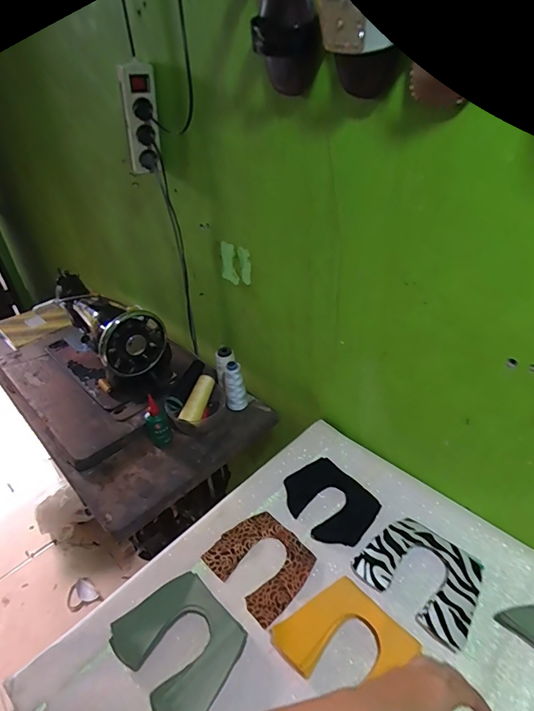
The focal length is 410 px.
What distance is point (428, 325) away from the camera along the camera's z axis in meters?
0.575

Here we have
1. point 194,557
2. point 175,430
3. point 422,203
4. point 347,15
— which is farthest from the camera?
point 175,430

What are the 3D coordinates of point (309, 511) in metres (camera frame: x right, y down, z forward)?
(0.070, 0.260, 0.686)

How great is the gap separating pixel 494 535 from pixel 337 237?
51.9 centimetres

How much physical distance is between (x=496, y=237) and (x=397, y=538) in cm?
44.2

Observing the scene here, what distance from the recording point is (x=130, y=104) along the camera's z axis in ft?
2.518

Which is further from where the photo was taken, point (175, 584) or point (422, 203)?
point (175, 584)

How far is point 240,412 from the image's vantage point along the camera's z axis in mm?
898

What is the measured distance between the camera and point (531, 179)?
40.0 cm

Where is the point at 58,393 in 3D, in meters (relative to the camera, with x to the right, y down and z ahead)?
(-0.489, 0.088, 0.967)

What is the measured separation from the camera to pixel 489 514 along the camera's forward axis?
663 mm

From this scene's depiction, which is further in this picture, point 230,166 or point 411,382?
point 230,166

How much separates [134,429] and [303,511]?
0.392 meters

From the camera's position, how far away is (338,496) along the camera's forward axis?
699 mm

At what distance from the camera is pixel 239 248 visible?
0.797 metres

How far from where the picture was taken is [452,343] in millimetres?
559

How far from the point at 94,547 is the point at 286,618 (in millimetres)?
1235

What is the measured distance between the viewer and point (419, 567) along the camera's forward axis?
587mm

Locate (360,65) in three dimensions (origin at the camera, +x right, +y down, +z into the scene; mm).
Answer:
(106, -329, 469)

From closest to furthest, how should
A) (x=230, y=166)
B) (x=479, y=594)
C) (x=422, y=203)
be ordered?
(x=422, y=203), (x=479, y=594), (x=230, y=166)

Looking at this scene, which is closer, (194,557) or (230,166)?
(194,557)

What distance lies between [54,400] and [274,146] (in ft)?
2.362

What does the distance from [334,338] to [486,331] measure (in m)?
0.263
